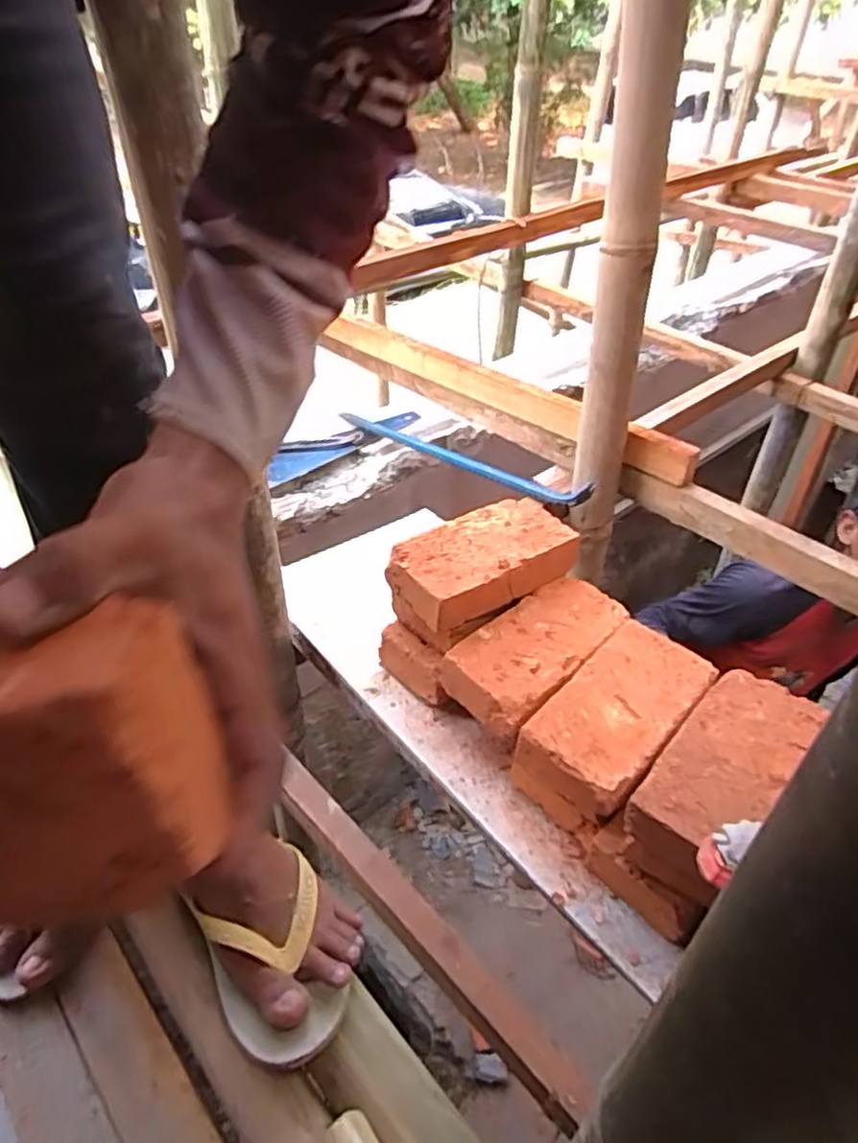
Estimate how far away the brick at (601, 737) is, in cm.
69.3
